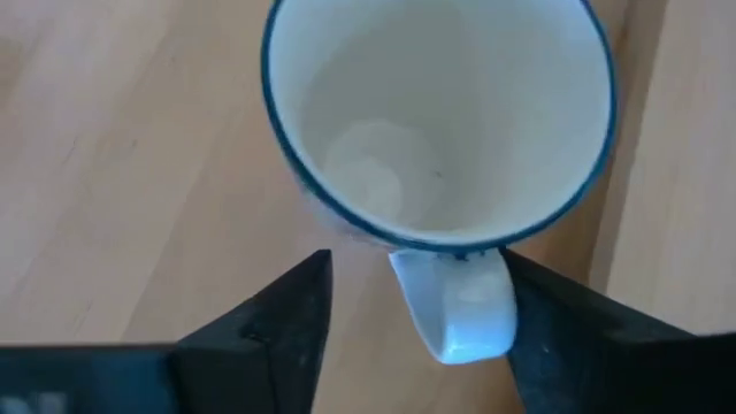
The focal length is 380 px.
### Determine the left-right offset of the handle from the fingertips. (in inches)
right 0.4

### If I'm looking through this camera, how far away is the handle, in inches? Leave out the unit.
3.3

